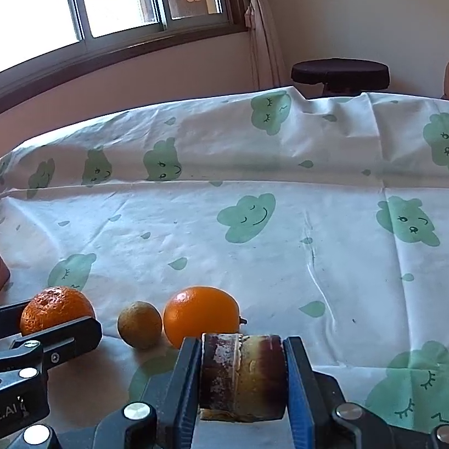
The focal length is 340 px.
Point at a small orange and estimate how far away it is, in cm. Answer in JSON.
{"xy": [200, 308], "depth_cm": 16.2}
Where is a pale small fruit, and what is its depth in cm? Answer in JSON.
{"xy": [139, 323], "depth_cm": 17.4}
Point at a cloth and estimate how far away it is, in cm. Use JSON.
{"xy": [373, 226], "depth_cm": 23.4}
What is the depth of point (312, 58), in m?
2.090
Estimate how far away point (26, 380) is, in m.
0.096
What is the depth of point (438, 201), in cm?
24.7
